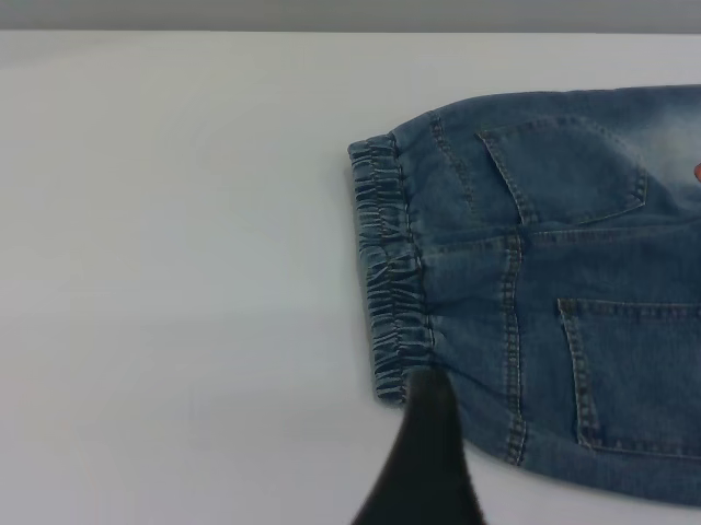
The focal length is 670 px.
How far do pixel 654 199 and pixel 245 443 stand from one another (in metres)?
0.396

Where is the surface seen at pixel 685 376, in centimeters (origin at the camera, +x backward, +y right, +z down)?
(-48.4, 23.4, 7.6)

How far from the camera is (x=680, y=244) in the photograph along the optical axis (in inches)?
21.26

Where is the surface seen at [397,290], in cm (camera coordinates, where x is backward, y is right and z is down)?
(-49.5, 2.9, 1.5)

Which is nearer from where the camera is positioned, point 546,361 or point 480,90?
point 546,361

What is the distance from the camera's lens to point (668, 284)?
52.5 cm

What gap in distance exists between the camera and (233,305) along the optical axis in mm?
505

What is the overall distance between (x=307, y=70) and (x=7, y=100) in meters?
0.279

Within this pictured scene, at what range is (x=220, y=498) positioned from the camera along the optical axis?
0.422 m

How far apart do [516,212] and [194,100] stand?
12.43 inches

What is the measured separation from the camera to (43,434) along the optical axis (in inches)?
17.35

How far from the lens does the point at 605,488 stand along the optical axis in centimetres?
43.6

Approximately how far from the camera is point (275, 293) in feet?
1.680

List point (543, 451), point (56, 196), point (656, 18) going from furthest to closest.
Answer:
point (656, 18), point (56, 196), point (543, 451)

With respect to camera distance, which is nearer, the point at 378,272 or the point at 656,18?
the point at 378,272

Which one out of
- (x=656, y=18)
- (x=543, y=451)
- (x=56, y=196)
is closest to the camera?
(x=543, y=451)

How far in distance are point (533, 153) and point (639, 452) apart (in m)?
0.277

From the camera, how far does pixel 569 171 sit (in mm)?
597

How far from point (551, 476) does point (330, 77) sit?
425 mm

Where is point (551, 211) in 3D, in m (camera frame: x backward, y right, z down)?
(-0.568, 0.163, -0.050)

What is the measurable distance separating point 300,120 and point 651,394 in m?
0.376

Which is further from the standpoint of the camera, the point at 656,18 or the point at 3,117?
the point at 656,18

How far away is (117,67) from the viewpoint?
0.657 metres
